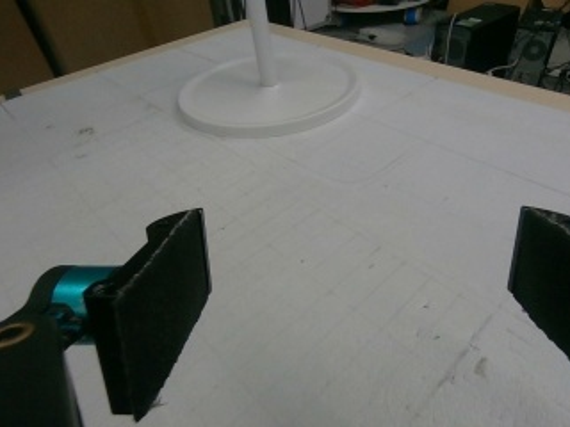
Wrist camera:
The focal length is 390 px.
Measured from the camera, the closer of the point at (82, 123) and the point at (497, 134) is the point at (497, 134).
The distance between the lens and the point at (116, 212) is 32.0 cm.
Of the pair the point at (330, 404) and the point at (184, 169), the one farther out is the point at (184, 169).
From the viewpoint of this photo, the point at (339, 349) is 20.2 cm away.
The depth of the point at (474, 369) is 18.3 cm.
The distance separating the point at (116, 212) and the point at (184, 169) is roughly 6.8 cm.
